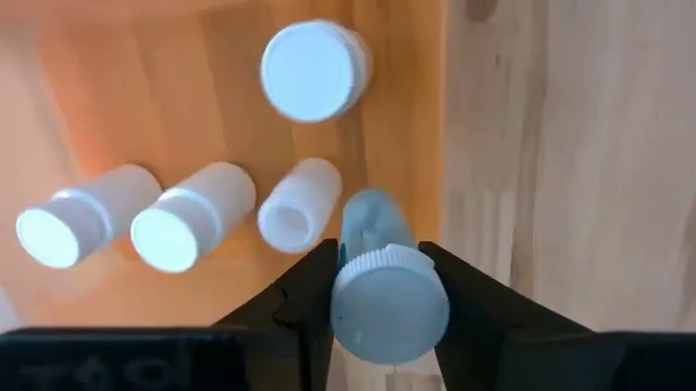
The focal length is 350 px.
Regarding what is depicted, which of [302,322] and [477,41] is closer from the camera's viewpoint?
[302,322]

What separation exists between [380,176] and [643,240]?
16.6 cm

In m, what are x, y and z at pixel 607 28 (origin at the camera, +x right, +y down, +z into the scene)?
(0.131, -0.086, 0.177)

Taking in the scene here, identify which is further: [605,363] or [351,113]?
[351,113]

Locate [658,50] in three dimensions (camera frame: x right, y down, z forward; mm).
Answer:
(156, -75, 177)

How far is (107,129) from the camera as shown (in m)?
0.244

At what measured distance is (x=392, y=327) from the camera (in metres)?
0.078

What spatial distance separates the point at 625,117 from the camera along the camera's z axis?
0.625 ft

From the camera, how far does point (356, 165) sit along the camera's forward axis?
225 mm

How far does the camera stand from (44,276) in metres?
0.311

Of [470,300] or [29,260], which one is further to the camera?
[29,260]

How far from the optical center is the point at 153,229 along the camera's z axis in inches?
7.07

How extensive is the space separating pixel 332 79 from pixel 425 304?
3.78 inches

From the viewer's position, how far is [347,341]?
0.258 ft

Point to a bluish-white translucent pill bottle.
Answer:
(374, 235)

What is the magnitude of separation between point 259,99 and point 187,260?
0.104 metres

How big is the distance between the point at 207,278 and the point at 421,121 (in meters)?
0.201

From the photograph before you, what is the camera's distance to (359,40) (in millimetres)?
163
